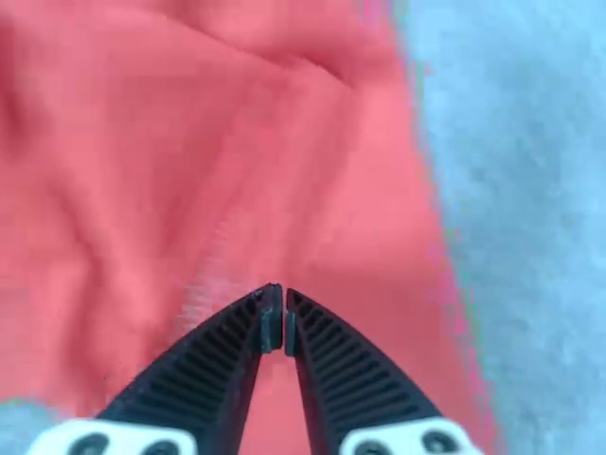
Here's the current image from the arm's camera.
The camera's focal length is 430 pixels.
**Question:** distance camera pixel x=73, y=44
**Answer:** Approximately 0.121 m.

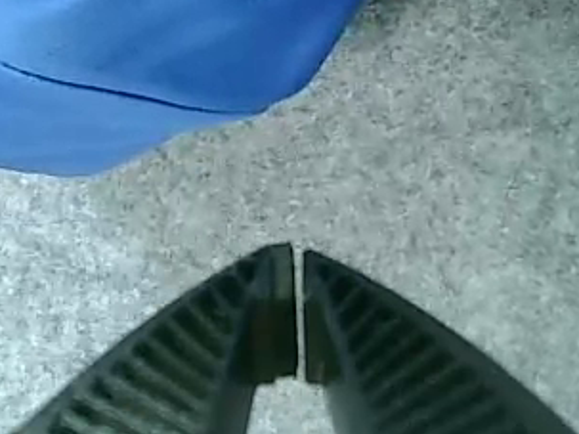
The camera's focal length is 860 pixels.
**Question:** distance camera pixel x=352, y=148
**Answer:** Approximately 0.224 m.

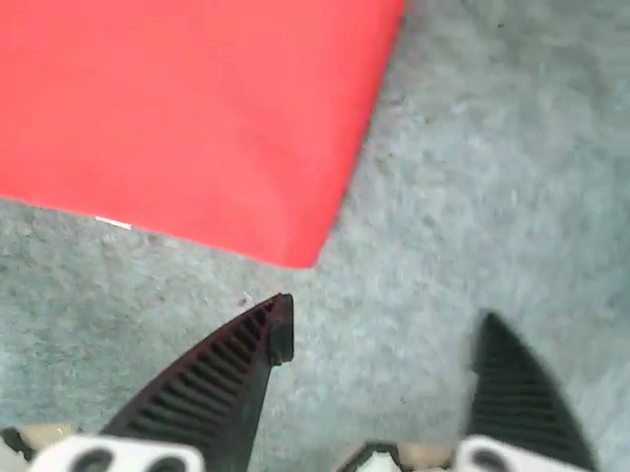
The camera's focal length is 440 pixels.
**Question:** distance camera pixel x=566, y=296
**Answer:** Approximately 0.217 m.

